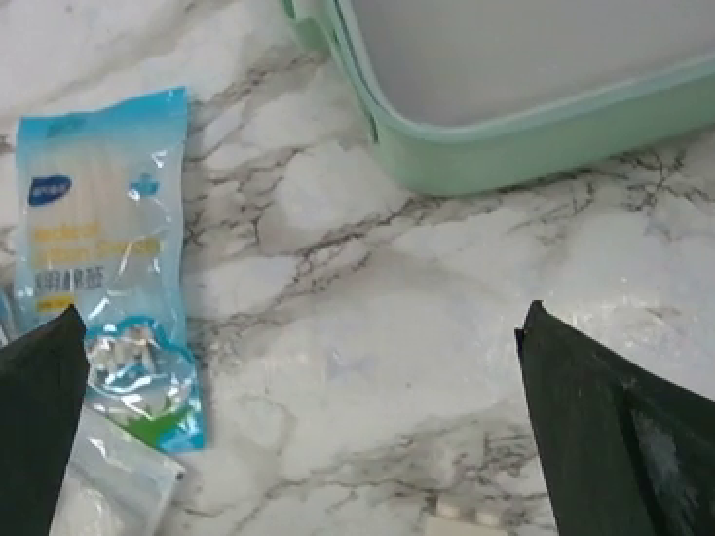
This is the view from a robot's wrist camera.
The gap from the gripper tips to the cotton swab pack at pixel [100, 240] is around 9.3 inches.
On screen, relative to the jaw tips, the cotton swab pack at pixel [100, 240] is higher.
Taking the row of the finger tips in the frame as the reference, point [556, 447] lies below it.
